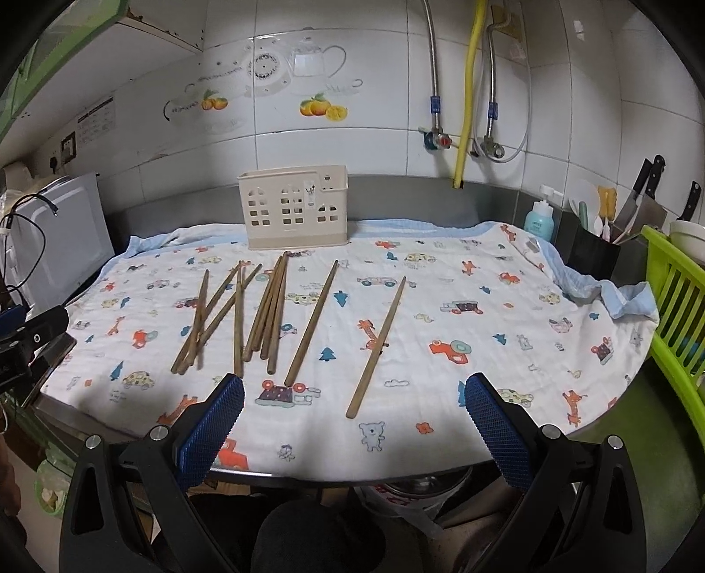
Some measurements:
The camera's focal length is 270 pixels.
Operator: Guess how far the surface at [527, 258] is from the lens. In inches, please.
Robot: Seen from the camera, the surface at [527, 258] lies at a depth of 18.1 inches.
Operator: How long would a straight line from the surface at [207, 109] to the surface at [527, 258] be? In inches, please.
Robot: The estimated distance from the surface at [527, 258] to the surface at [207, 109] is 29.7 inches.
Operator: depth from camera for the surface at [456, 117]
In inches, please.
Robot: The distance between the lens and the surface at [456, 117] is 18.8 inches.
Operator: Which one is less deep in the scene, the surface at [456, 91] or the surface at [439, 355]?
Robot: When the surface at [456, 91] and the surface at [439, 355] are compared by distance to the camera, the closer is the surface at [439, 355].
